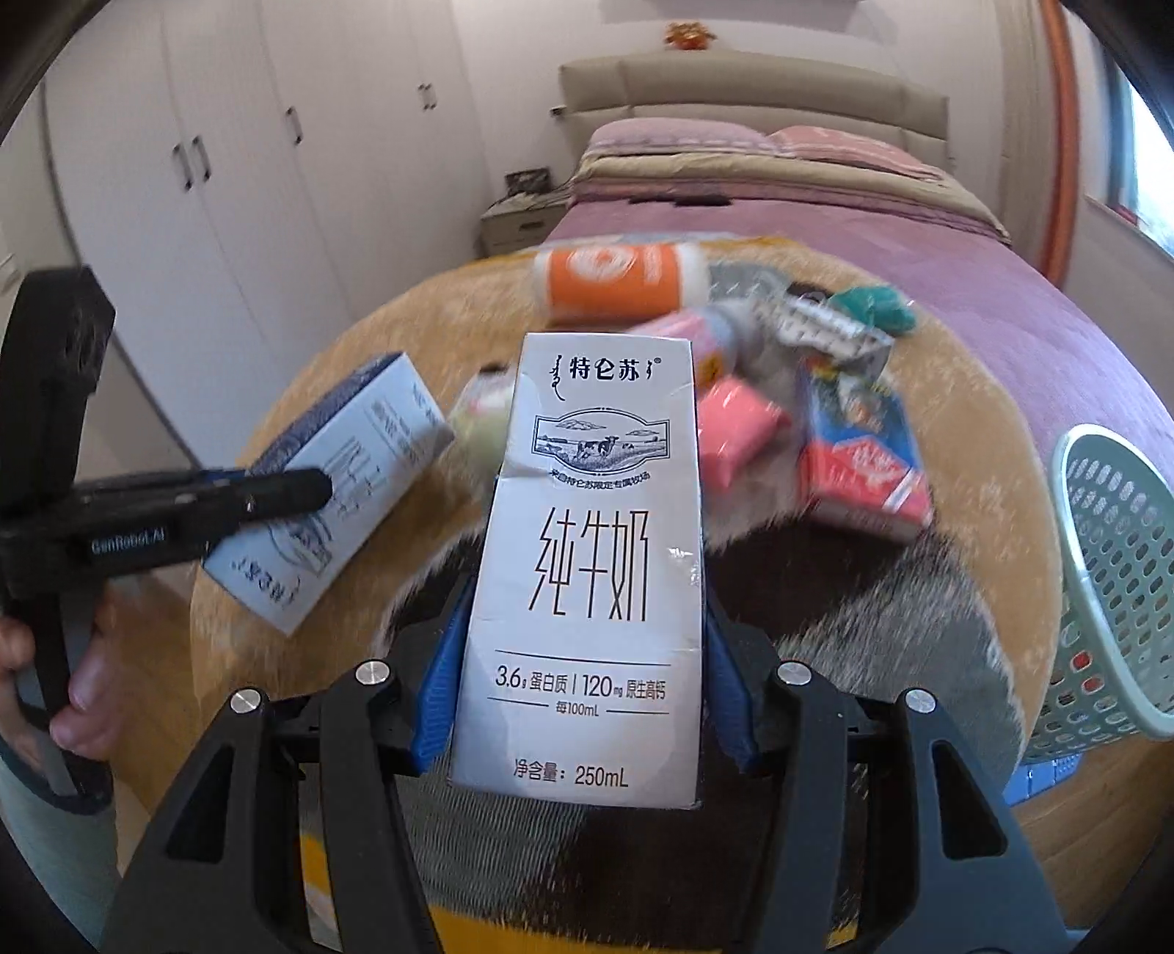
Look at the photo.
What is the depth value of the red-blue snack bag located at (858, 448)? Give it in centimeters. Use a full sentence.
The estimated depth of the red-blue snack bag located at (858, 448) from the camera is 16.7 centimeters.
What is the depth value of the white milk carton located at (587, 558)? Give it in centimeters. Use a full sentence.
The estimated depth of the white milk carton located at (587, 558) from the camera is 10.4 centimeters.
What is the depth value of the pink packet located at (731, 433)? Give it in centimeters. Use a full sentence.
The estimated depth of the pink packet located at (731, 433) from the camera is 19.1 centimeters.
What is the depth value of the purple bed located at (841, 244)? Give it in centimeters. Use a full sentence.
The estimated depth of the purple bed located at (841, 244) from the camera is 88.9 centimeters.
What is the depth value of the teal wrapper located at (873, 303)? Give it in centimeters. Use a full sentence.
The estimated depth of the teal wrapper located at (873, 303) from the camera is 24.1 centimeters.
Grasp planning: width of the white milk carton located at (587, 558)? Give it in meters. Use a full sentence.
The white milk carton located at (587, 558) is approximately 0.052 meters in width.
